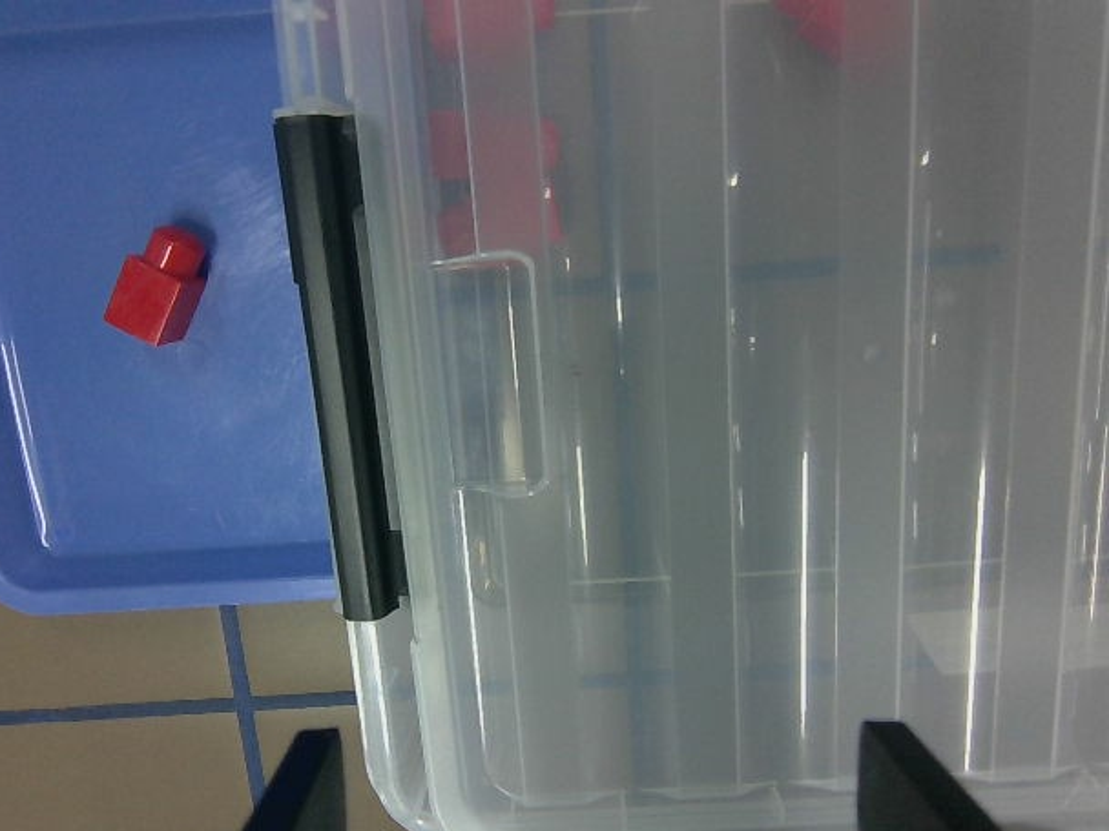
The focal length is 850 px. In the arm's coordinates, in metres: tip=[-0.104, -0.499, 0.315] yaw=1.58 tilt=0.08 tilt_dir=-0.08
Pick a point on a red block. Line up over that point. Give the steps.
Red block: at (155, 292)
Where the gripper would land: (560, 433)
Gap right in the image ≈ -0.202 m
Gap up in the image ≈ 0.082 m
Image right, in the arm's axes = (cos(yaw), sin(yaw)) = (cos(1.58), sin(1.58)) = (-0.009, 1.000)
Image up, in the arm's axes = (-sin(yaw), cos(yaw)) = (-1.000, -0.009)
Move = gap right × image right + gap up × image up = -0.202 × (-0.009, 1.000) + 0.082 × (-1.000, -0.009) = (-0.080, -0.203) m
New position = tip + move = (-0.104, -0.499) + (-0.080, -0.203) = (-0.184, -0.702) m
Distance to move = √((-0.080)² + (-0.203)²) = 0.218 m
Already lined up (within 0.02 m)? 0.218 ≥ 0.02, so no
